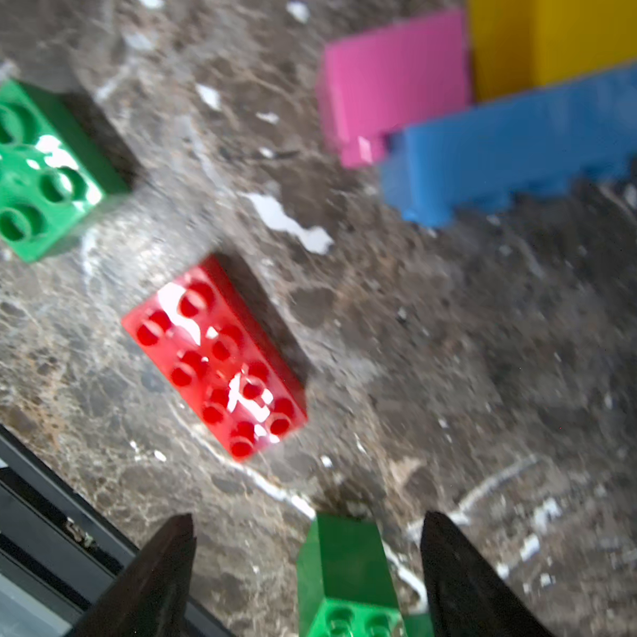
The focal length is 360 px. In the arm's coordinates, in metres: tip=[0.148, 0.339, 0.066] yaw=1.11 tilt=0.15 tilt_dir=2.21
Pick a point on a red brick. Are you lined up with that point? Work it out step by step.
Red brick: pixel (215, 358)
Where the gripper would land: (296, 411)
Gap right in the image ≈ -0.027 m
Gap up in the image ≈ 0.034 m
Image right, in the arm's axes = (cos(yaw), sin(yaw)) = (cos(1.11), sin(1.11)) = (0.445, 0.896)
Image up, in the arm's axes = (-sin(yaw), cos(yaw)) = (-0.896, 0.445)
Move = gap right × image right + gap up × image up = -0.027 × (0.445, 0.896) + 0.034 × (-0.896, 0.445) = (-0.042, -0.009) m
Goal = tip + move = (0.148, 0.339) + (-0.042, -0.009) = (0.106, 0.330) m
Distance to move = √((-0.042)² + (-0.009)²) = 0.043 m
Lined up (within 0.02 m)? 0.043 ≥ 0.02, so no
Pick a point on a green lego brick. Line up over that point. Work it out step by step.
Green lego brick: pixel (341, 568)
Where the gripper would land: (296, 411)
Gap right in the image ≈ 0.018 m
Gap up in the image ≈ -0.055 m
Image right, in the arm's axes = (cos(yaw), sin(yaw)) = (cos(1.11), sin(1.11)) = (0.445, 0.896)
Image up, in the arm's axes = (-sin(yaw), cos(yaw)) = (-0.896, 0.445)
Move = gap right × image right + gap up × image up = 0.018 × (0.445, 0.896) + (-0.055) × (-0.896, 0.445) = (0.057, -0.008) m
Goal = tip + move = (0.148, 0.339) + (0.057, -0.008) = (0.205, 0.331) m
Distance to move = √(0.057² + (-0.008)²) = 0.058 m
Lined up already (within 0.02 m)? 0.058 ≥ 0.02, so no
